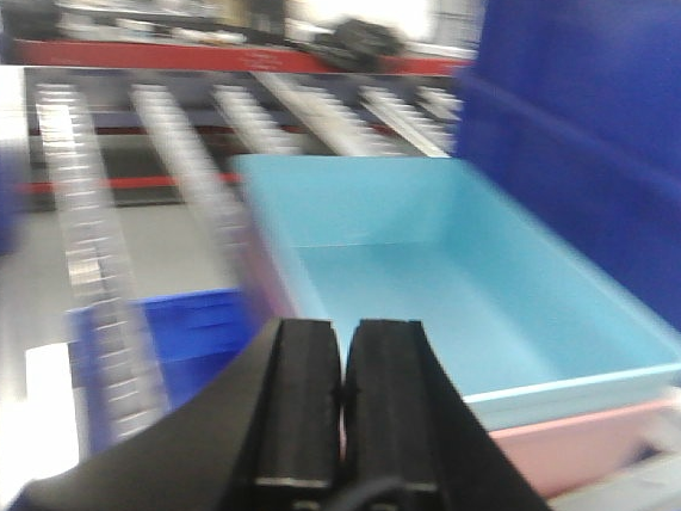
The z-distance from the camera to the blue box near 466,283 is 62.0 cm.
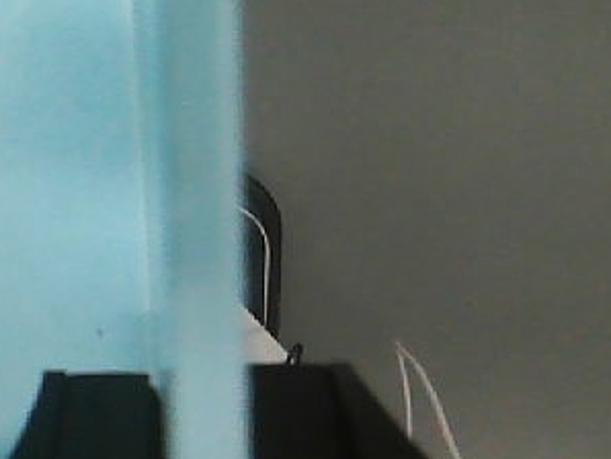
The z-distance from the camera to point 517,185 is 109.9 cm.
